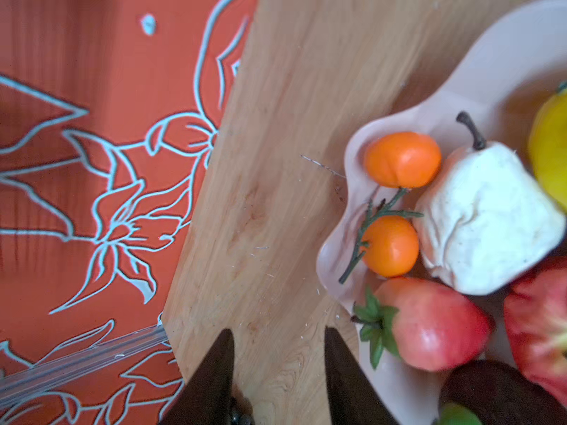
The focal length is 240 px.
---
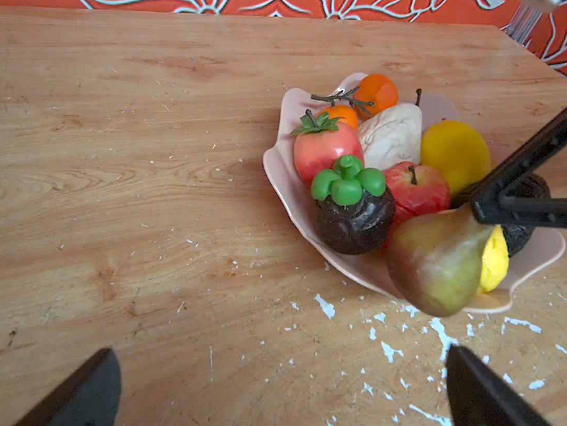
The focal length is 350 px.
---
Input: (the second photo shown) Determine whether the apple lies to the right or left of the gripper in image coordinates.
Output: Right.
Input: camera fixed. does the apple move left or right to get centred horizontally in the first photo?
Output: Left.
